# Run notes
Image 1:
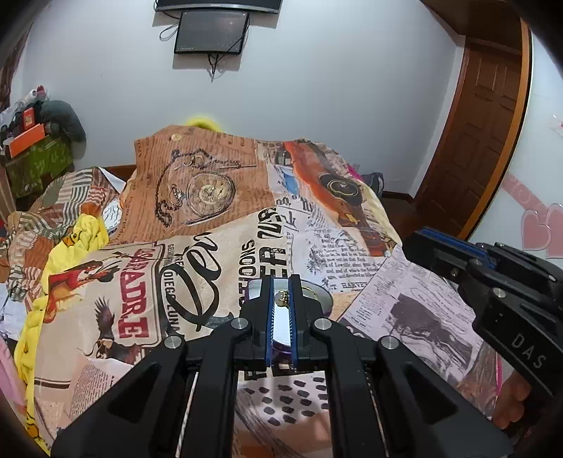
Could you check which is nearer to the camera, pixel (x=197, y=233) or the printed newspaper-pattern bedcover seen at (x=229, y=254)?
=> The printed newspaper-pattern bedcover seen at (x=229, y=254).
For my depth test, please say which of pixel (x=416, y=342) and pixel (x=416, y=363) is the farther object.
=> Pixel (x=416, y=342).
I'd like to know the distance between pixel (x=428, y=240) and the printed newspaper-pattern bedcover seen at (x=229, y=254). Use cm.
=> Approx. 27.7 cm.
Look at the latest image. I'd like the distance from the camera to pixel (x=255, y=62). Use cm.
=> Approx. 102.2 cm.
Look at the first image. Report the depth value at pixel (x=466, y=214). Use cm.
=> Approx. 133.4 cm.
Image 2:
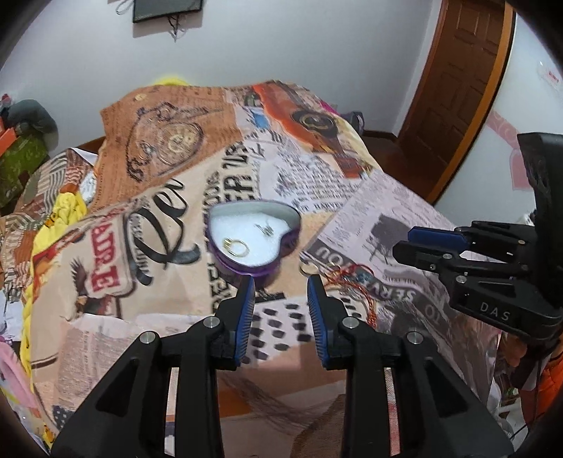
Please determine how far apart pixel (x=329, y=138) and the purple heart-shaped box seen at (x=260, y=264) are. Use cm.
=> Approx. 55.1 cm.
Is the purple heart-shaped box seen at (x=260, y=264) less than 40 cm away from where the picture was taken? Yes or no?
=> Yes.
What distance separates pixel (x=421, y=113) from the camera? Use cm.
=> Approx. 149.9 cm.
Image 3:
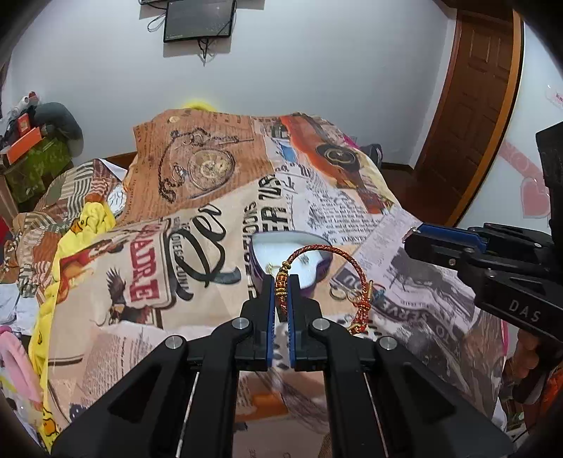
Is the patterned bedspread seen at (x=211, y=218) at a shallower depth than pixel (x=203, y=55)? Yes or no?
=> Yes.
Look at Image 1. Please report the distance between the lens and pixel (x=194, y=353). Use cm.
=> Approx. 6.4 cm.
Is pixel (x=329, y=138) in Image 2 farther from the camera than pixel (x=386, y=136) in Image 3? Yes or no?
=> No.
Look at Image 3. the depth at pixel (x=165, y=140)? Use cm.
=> Approx. 49.2 cm.
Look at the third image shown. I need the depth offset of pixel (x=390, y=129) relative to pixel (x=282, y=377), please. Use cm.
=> Approx. 150.7 cm.
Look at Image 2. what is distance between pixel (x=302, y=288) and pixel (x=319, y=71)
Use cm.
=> Approx. 160.0 cm.
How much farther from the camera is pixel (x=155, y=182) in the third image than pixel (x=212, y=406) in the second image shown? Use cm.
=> 44.4 cm.
